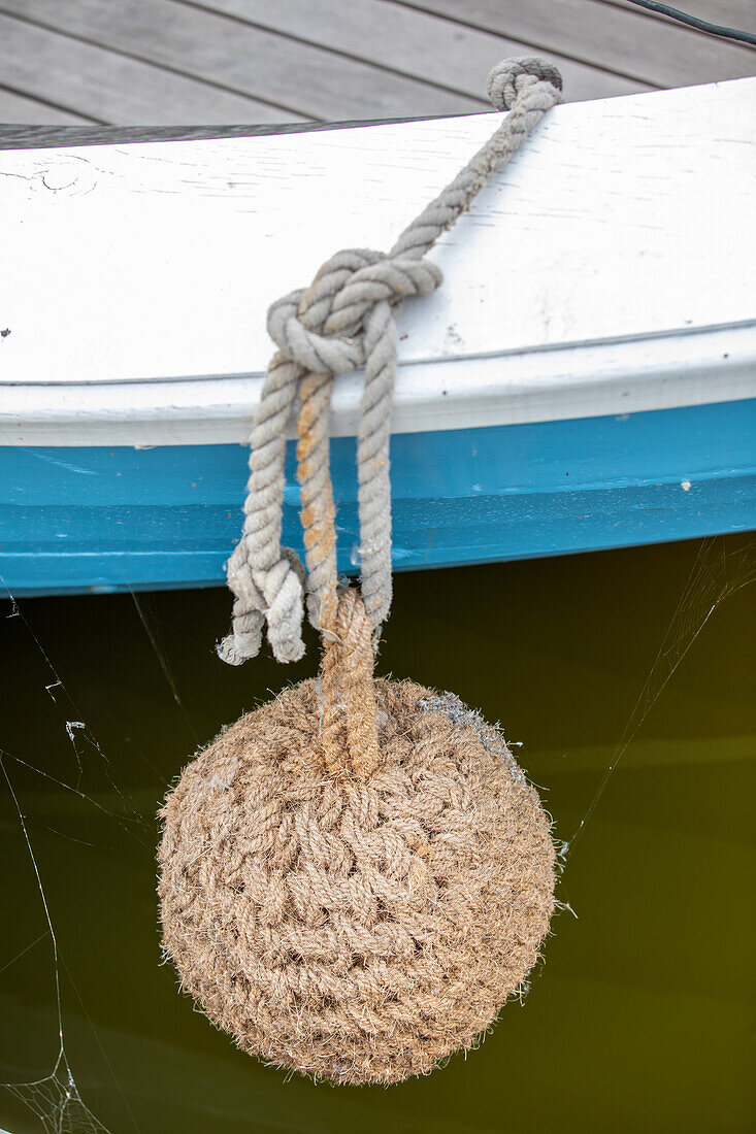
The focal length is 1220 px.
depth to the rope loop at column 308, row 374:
60.0 centimeters.
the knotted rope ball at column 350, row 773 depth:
65.3 centimeters.
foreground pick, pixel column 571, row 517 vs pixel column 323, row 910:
Pixel column 323, row 910.
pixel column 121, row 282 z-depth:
67.3 centimeters.
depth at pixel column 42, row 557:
79.6 centimeters.
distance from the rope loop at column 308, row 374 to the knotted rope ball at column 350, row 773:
21.3 centimeters.
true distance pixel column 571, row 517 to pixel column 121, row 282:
29.7 centimeters.
